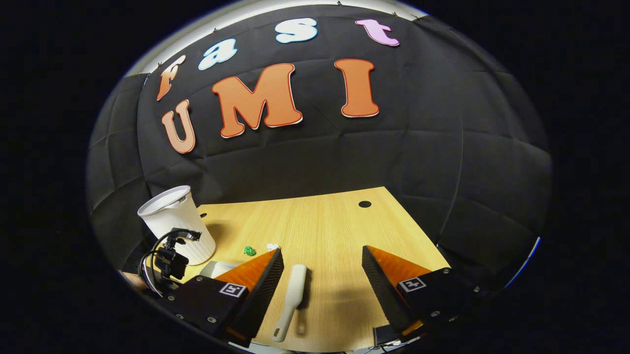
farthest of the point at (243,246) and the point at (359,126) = the point at (359,126)
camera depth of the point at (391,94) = 0.529 m
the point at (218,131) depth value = 0.579 m
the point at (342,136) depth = 0.623 m
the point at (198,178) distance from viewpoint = 0.682 m
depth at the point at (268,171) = 0.686 m
